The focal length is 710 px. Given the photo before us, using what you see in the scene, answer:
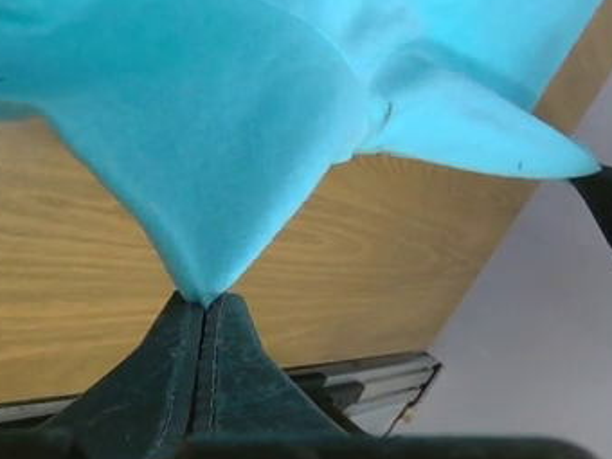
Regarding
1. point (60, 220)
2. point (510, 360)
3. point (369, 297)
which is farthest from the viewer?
point (510, 360)

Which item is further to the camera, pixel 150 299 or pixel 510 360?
pixel 510 360

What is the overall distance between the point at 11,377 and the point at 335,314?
0.307m

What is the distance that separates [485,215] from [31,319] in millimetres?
539

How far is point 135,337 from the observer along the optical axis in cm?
37.7

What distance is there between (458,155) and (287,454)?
1.451 ft

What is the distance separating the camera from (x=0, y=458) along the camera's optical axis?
0.105 feet

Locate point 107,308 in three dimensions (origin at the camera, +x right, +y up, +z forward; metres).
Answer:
(-0.099, -0.039, 0.343)

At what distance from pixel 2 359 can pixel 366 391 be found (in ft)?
1.650

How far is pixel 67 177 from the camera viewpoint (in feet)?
0.909

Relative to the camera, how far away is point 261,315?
478 millimetres

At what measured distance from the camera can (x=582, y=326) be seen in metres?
0.841

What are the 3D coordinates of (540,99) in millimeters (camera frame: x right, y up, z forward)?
(218, 121, 679)

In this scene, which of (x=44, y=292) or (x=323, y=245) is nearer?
(x=44, y=292)

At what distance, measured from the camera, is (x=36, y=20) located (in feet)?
0.697

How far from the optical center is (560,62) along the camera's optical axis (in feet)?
2.162

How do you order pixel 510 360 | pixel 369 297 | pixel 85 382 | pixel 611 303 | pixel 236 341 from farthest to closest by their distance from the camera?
pixel 510 360, pixel 611 303, pixel 369 297, pixel 85 382, pixel 236 341

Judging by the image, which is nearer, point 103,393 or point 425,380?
point 103,393

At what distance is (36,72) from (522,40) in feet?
1.427

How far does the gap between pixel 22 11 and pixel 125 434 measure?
17.5cm

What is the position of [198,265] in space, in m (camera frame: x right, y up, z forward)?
(-0.021, -0.007, 0.139)

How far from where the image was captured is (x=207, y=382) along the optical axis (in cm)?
9.2

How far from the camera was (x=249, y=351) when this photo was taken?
0.105m
